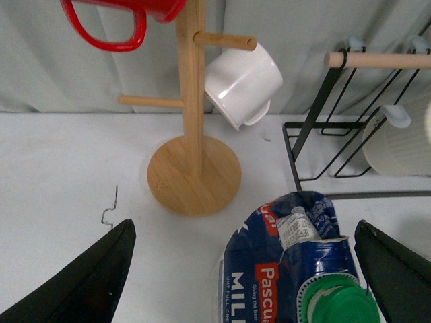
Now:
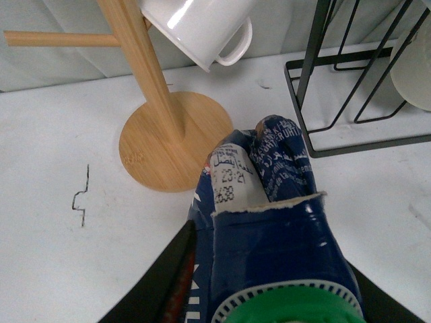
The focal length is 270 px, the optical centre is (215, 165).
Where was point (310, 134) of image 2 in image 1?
[301, 182]
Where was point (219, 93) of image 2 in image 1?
[230, 139]
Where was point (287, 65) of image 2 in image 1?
[285, 125]
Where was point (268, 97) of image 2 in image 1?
[269, 148]
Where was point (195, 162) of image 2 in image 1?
[211, 194]
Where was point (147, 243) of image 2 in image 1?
[167, 257]
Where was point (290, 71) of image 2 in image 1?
[287, 130]
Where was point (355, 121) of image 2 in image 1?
[335, 176]
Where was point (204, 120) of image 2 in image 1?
[219, 160]
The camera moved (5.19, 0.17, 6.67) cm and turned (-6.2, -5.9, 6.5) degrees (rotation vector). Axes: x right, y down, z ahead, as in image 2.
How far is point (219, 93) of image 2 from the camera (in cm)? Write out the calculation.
Same point in image 1: (230, 139)
Lens distortion: small
Corrected for the turn = (230, 139) rotated by (6.2, 5.9, -6.5) degrees = (254, 105)
Parallax in x = 254 - 219 = 35 px
Pixels from centre = 254 - 215 = 39 px
Depth = (focal length * move right - pixels from centre * move ahead) / parallax = (270 * 5.19 - 39 * 6.67) / 35 = (1401.3 - 260.13) / 35 = 1141.17 / 35 = 32.6 cm
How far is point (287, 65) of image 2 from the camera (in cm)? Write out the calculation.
Same point in image 1: (285, 125)
Lens distortion: small
Corrected for the turn = (285, 125) rotated by (6.2, 5.9, -6.5) degrees = (311, 83)
Parallax in x = 311 - 287 = 24 px
Pixels from centre = 311 - 215 = 96 px
Depth = (focal length * move right - pixels from centre * move ahead) / parallax = (270 * 5.19 - 96 * 6.67) / 24 = (1401.3 - 640.32) / 24 = 760.98 / 24 = 31.7 cm
